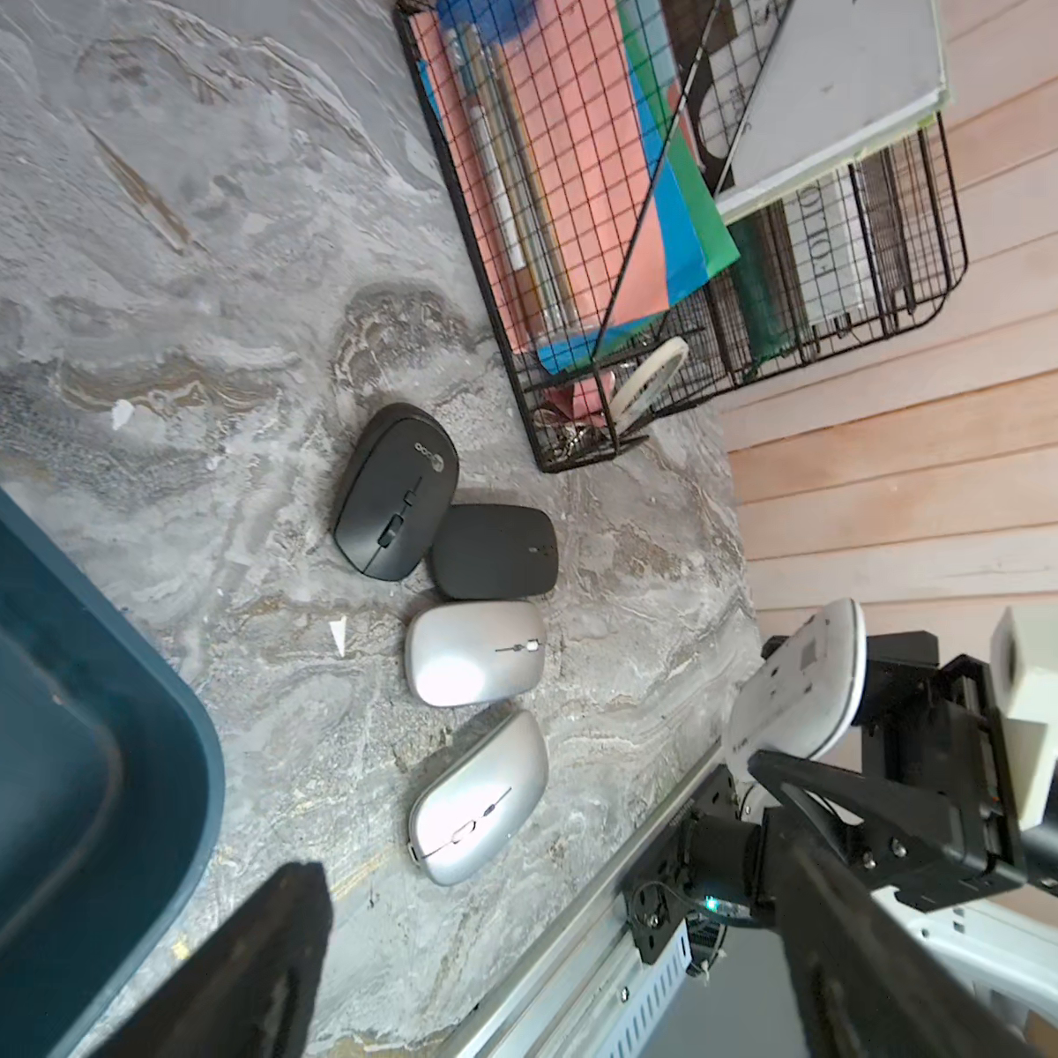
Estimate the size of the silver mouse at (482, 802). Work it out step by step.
Actual span: about 10.2 cm
Edges: (417, 861), (545, 746)
Span in pixels = sqrt((545 - 417)^2 + (861 - 746)^2) = 172 px
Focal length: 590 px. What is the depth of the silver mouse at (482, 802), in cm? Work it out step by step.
Distance from the camera = focal length * actual span / span in pixels = 590 * 10.2 / 172 = 35.0 cm
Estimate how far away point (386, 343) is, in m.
0.350
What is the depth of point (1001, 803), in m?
0.248
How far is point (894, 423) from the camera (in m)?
0.643
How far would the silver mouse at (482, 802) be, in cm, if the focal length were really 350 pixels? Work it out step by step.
Distance from the camera = focal length * actual span / span in pixels = 350 * 10.2 / 172 = 20.8 cm
